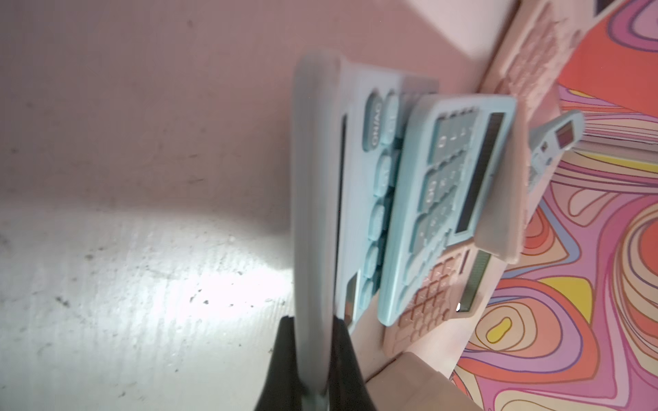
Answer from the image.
Identify the one closer to the camera: the spot at (260, 308) or the spot at (504, 123). Tell me briefly.
The spot at (260, 308) is closer.
Depth estimate for the spot at (464, 380), please. Use centimeters. Tell me briefly.
Maybe 73.0 cm.
Tell me the distance from the camera to the spot at (442, 265). Use centimeters. Tell me briefly.
22.9 cm from the camera.
Give me the range from the camera to the spot at (491, 181). Use centimeters. Tell me briefly.
I'd estimate 19.4 cm.
Would you say the spot at (217, 225) lies more than 4 cm from where the camera is? Yes or no?
yes
Can you tell how far the spot at (569, 50) is from the camera, in centimeters? Tell me briefly.
It's 22.2 cm away.
